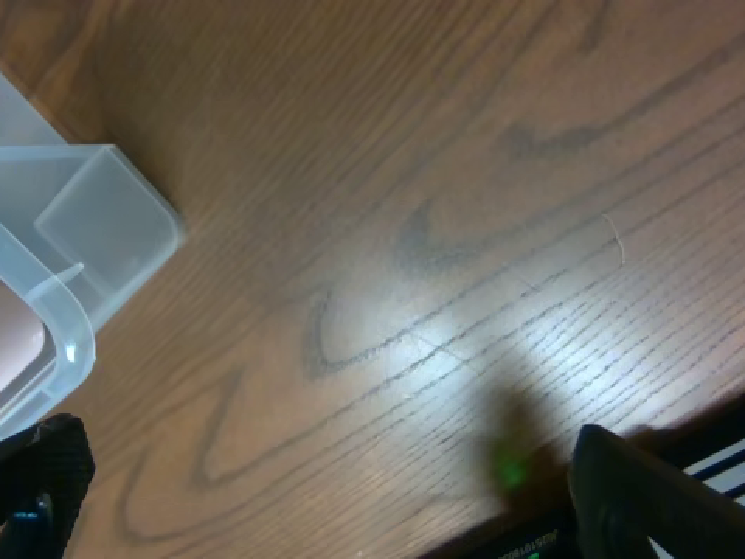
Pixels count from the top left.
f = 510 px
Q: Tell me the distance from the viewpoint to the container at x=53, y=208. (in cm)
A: Approximately 30.0 cm.
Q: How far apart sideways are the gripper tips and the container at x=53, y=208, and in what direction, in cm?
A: Left 16.3 cm.
